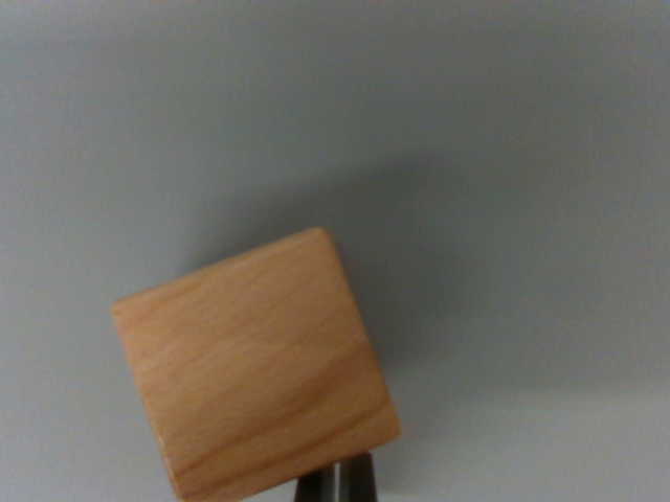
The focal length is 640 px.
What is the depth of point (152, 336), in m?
0.116
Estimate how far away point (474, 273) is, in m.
0.162
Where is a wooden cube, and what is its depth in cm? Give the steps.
Location: (259, 379)
Opposite edges: (146, 411), (365, 330)
Span in the image = √((365 − 146)² + (411 − 330)²) = 233 px
Real span ≈ 4.2 cm
Depth = focal length × real span / span in the image = 640 × 4.2 / 233 = 11.5 cm
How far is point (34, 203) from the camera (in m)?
0.160
